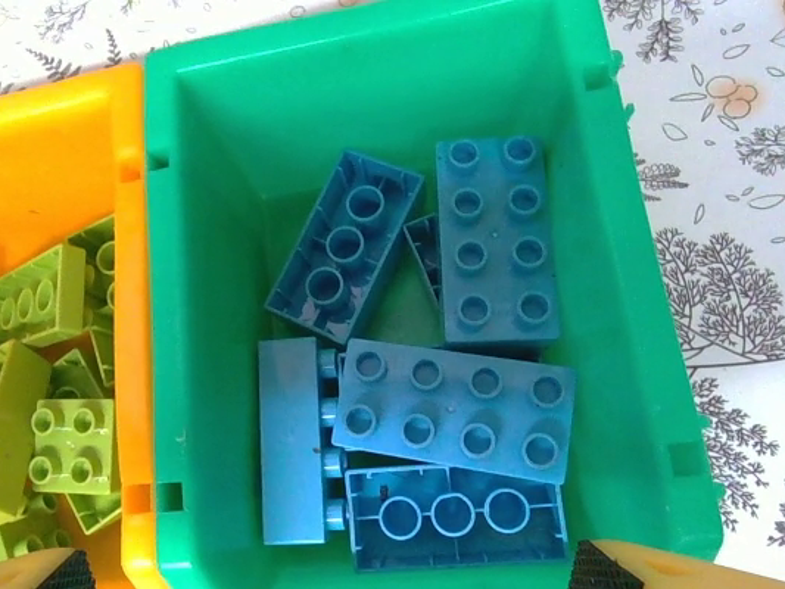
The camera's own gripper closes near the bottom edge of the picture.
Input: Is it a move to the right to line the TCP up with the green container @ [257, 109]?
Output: Nope.
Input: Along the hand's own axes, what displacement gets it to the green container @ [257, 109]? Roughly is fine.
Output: Left: 2 cm; up: 7 cm; forward: 12 cm.
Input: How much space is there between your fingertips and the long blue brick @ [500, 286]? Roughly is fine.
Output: 10 cm.
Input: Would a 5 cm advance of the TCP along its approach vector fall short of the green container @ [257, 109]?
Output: Yep.
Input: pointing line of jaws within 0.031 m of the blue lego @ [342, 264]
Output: Yep.
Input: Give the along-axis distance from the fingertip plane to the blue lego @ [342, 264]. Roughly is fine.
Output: 12 cm.
